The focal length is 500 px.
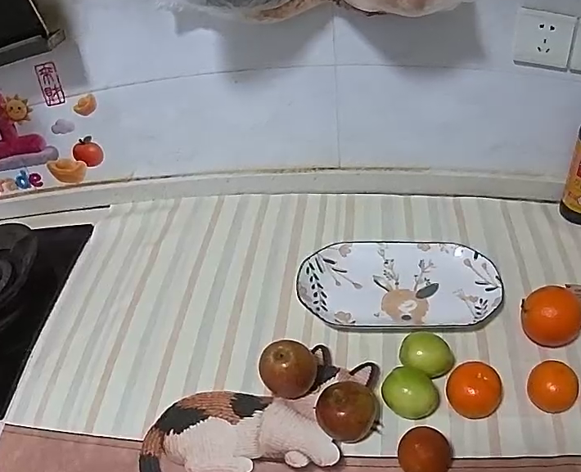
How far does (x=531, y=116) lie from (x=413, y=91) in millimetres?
194

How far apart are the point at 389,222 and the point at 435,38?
0.297 m

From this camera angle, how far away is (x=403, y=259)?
0.699 meters

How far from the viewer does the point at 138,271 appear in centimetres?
75.4

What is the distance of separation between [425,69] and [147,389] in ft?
1.929

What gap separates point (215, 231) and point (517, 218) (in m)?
0.493

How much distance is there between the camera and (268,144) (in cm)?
82.2

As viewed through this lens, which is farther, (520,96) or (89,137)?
(89,137)

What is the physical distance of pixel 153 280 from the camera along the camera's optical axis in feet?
2.417

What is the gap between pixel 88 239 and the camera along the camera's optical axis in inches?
32.86

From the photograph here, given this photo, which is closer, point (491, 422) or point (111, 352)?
point (491, 422)

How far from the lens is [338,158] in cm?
82.7

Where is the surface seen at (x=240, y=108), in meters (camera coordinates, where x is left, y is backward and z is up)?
(0.079, -0.781, 0.204)

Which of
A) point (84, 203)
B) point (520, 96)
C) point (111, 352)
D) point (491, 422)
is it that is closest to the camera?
point (491, 422)

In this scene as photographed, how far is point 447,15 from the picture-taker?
2.096 feet

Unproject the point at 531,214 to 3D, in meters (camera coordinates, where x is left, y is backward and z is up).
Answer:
(-0.399, -0.775, 0.048)

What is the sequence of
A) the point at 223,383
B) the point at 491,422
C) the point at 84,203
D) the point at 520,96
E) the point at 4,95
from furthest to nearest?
the point at 84,203
the point at 4,95
the point at 520,96
the point at 223,383
the point at 491,422

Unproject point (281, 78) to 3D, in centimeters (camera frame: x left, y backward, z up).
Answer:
(1.5, -73.8, 24.1)

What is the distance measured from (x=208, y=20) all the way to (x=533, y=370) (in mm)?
638

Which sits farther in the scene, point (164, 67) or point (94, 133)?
point (94, 133)

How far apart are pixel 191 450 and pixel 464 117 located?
617mm

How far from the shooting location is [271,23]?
0.680m

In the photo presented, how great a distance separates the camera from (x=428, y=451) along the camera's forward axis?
0.440m
